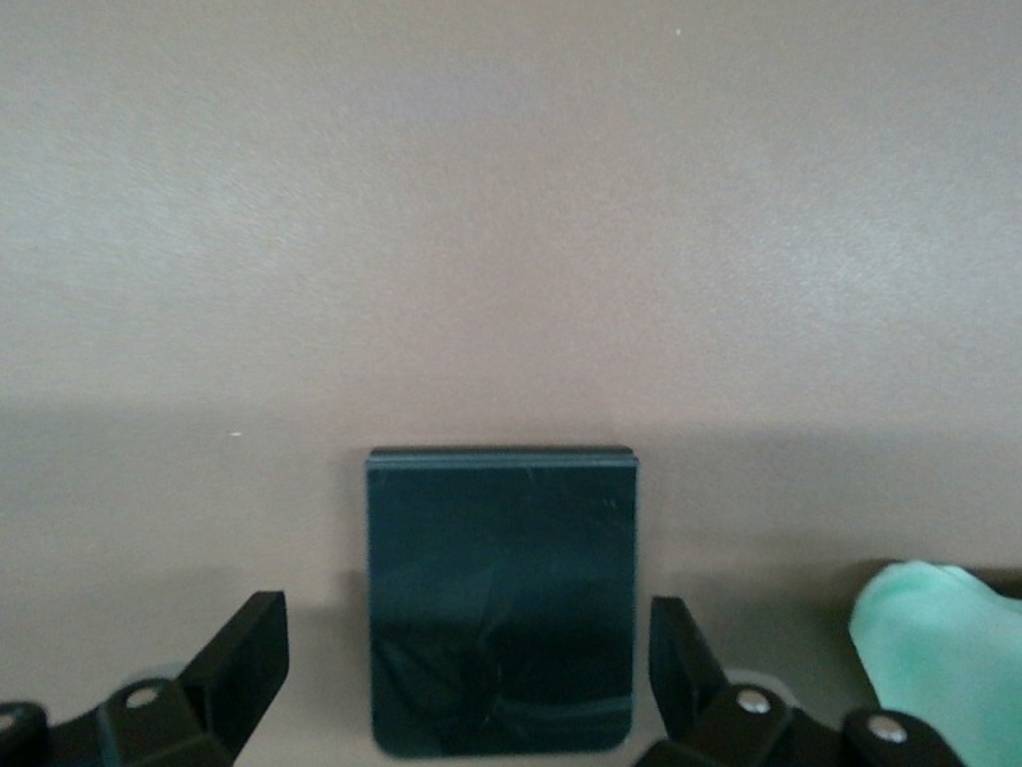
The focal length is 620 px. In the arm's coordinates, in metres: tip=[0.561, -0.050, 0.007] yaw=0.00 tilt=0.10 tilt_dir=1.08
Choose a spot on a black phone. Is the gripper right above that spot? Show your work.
Black phone: at (502, 593)
Spot straight below the gripper: (474, 609)
Error right in the image ≈ 0.008 m
Error up in the image ≈ 0.004 m
Image right, in the arm's axes = (cos(yaw), sin(yaw)) = (cos(0.00), sin(0.00)) = (1.000, 0.000)
Image up, in the arm's axes = (-sin(yaw), cos(yaw)) = (0.000, 1.000)
Move = error right × image right + error up × image up = 0.008 × (1.000, 0.000) + 0.004 × (0.000, 1.000) = (0.008, 0.004) m
Goal = tip + move = (0.561, -0.050) + (0.008, 0.004) = (0.569, -0.046) m
Length of the move = √(0.008² + 0.004²) = 0.009 m
Lined up (within 0.02 m)? 0.009 < 0.02, so yes
